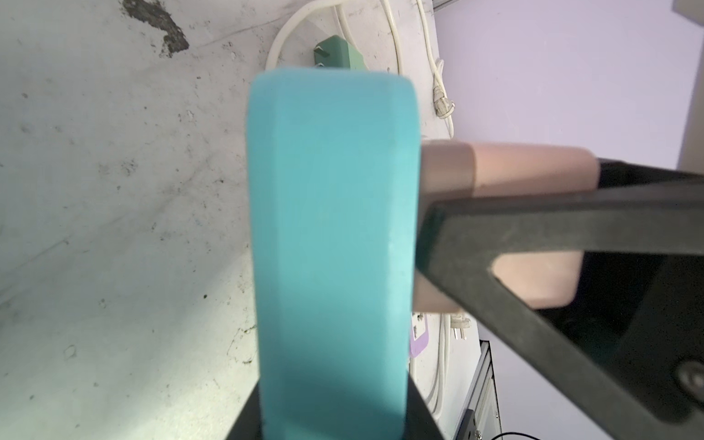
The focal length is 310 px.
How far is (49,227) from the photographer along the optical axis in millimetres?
110

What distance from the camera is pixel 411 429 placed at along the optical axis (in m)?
0.07

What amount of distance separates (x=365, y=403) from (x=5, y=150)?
5.63 inches

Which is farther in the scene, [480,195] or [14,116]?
[14,116]

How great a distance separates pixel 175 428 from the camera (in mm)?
144

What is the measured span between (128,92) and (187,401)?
0.463 ft

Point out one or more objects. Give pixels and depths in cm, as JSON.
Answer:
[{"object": "plug", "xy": [522, 173], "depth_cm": 7.3}, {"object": "turquoise socket strip", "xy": [333, 243], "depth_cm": 5.6}]

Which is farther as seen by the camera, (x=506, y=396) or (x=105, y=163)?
(x=506, y=396)

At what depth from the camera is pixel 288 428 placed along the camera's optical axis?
6.5 cm

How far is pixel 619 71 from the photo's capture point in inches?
22.04

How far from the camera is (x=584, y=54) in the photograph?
1.894 ft

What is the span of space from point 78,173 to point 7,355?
6.4 cm

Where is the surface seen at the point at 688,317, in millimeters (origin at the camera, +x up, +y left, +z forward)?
(-20, -73, 72)

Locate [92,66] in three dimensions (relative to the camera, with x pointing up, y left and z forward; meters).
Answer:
(0.062, 0.113, 0.125)

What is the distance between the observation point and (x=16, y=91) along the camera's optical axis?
4.12 inches

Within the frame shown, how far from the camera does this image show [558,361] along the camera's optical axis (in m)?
0.07

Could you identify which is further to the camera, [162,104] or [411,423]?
[162,104]

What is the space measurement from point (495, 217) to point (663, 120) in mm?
712
